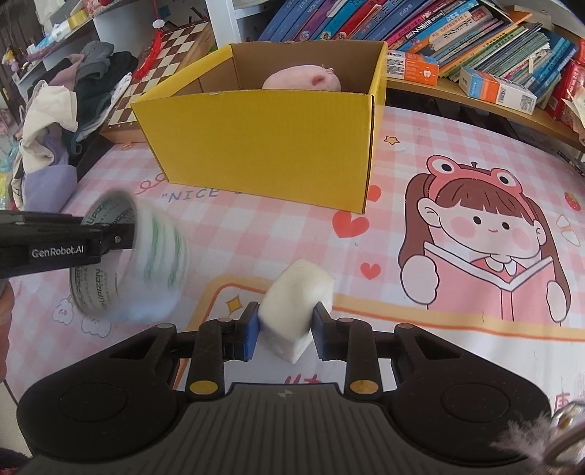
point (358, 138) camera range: 18.3 cm.
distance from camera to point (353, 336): 8.4 cm.
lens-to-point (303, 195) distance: 25.2 cm.
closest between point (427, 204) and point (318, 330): Point (318, 330).
